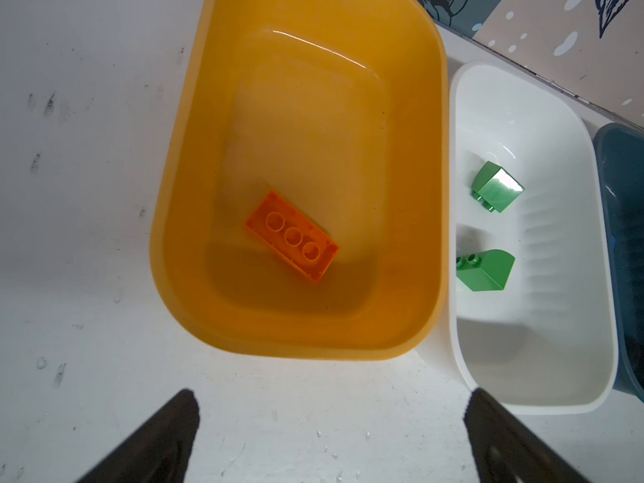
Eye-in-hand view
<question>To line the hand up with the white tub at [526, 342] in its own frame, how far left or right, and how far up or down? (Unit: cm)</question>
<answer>The sideways and vertical offset from the gripper's axis to the white tub at [526, 342] is 18.8 cm right and 11.0 cm down.</answer>
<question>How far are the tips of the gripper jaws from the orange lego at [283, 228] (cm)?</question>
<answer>Distance is 12.3 cm.</answer>
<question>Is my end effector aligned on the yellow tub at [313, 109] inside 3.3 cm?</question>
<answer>no</answer>
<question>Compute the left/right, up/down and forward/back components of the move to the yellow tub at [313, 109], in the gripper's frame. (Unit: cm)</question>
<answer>You'd move 1.1 cm left, 7.5 cm up and 19.5 cm forward.</answer>
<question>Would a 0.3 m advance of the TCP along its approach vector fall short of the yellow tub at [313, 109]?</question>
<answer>no</answer>
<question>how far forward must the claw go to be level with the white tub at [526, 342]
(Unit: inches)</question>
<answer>Roughly 5.2 in ahead of the tips.</answer>
